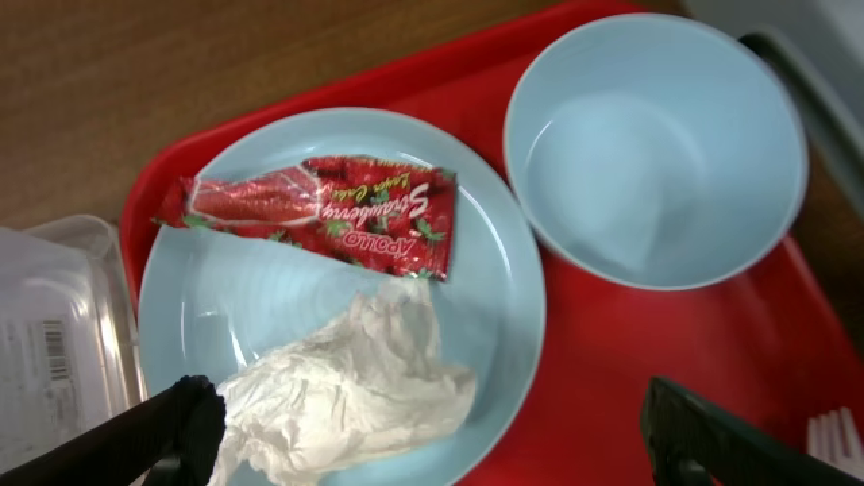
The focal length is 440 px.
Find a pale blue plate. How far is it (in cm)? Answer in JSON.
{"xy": [238, 294], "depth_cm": 21.5}
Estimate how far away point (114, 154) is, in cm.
24.4
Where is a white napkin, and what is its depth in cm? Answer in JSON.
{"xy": [348, 397], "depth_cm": 15.4}
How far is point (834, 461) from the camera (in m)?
0.19
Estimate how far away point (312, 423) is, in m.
0.16
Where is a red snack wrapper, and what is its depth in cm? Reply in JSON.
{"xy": [358, 208], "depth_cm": 21.2}
